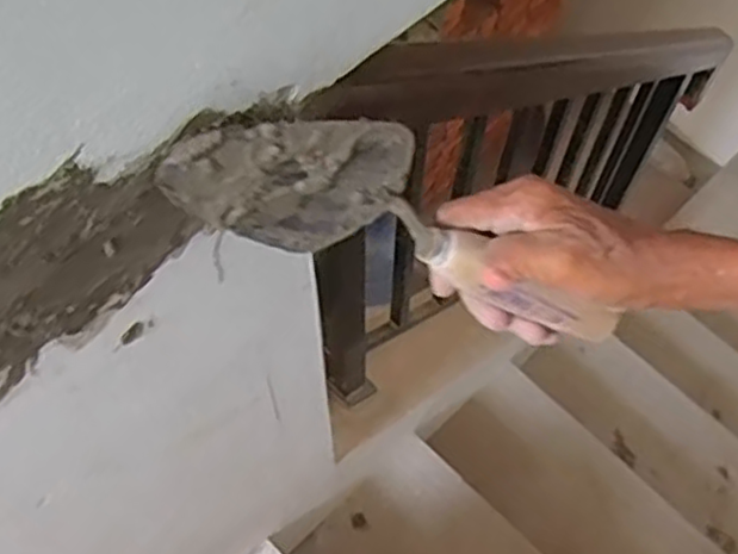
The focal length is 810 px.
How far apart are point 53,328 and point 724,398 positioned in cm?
160.0

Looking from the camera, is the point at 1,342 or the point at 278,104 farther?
the point at 278,104

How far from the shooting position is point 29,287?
0.351 meters

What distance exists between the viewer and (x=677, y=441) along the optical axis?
1.558 m

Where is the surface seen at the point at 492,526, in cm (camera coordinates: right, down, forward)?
(17.8, 35.7, 116.6)

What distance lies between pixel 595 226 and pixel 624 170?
99.7 centimetres

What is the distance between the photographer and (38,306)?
365 mm

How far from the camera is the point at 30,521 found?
489mm

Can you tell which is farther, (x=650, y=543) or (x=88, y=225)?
(x=650, y=543)

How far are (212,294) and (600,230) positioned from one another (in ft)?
0.726

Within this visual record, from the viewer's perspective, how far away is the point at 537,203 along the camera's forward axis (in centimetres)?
42.0

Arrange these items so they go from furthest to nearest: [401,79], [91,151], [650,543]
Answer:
1. [650,543]
2. [401,79]
3. [91,151]

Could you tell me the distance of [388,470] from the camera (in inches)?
46.74

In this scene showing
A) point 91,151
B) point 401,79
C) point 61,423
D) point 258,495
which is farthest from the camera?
point 258,495

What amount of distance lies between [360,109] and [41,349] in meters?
0.282

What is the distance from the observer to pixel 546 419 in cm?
140.3

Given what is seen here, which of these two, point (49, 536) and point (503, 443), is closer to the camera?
point (49, 536)

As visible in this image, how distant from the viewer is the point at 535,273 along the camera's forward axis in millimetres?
410

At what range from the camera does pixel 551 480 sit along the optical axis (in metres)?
1.353

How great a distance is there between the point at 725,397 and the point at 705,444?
0.186 metres

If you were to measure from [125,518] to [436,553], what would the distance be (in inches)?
24.76

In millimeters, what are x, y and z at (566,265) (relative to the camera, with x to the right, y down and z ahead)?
(100, -6, 409)

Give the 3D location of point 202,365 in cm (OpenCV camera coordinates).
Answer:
(-11.1, 5.9, 54.1)
